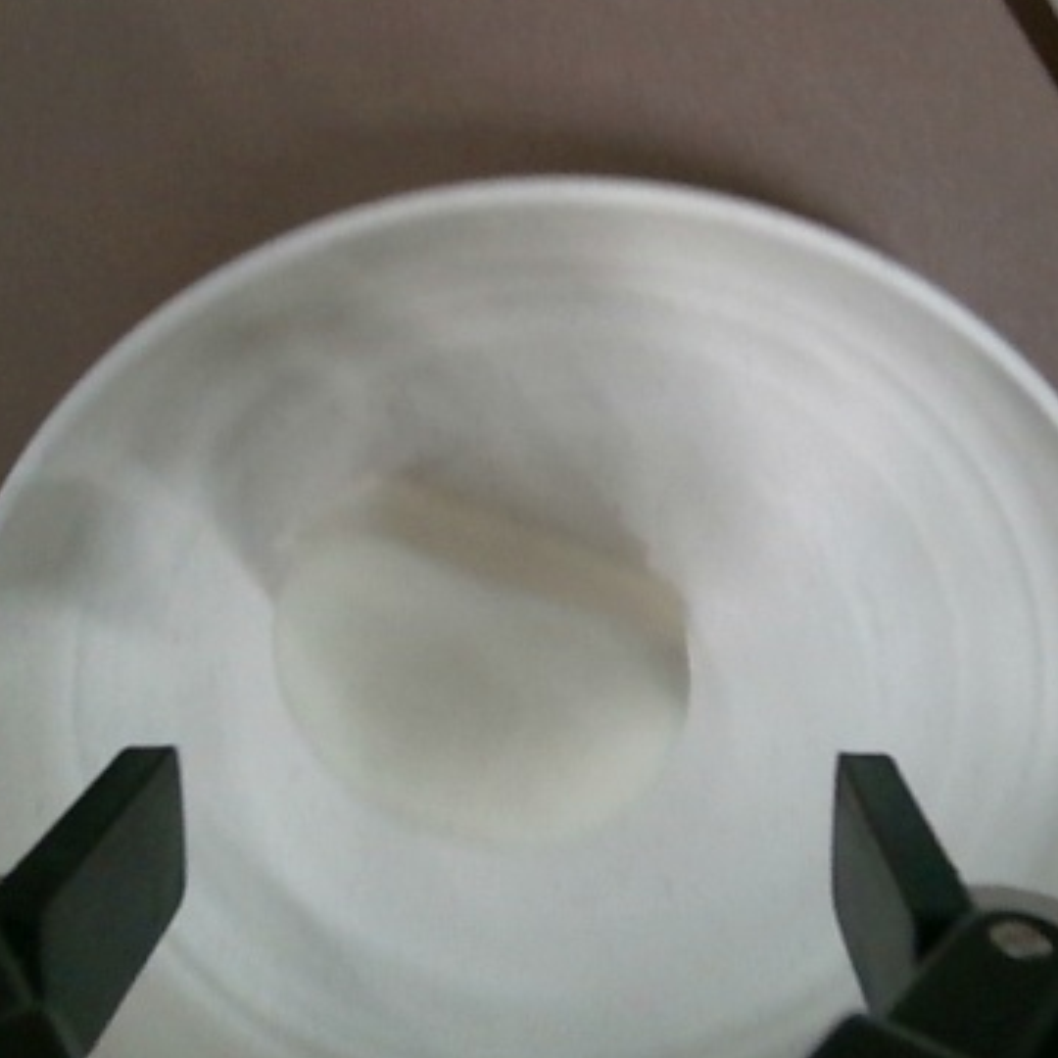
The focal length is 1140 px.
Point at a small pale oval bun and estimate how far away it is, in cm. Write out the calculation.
Location: (483, 659)
Opposite edges: (281, 580), (665, 750)
Size in the image = √((665 − 281)² + (750 − 580)²) = 420 px
Physical size ≈ 7.4 cm
Depth = focal length × physical size / size in the image = 1140 × 7.4 / 420 = 20.1 cm
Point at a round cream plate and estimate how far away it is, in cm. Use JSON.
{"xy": [1009, 556], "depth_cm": 19.0}
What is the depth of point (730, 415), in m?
0.188
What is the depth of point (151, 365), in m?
0.169
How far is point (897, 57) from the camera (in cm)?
17.5
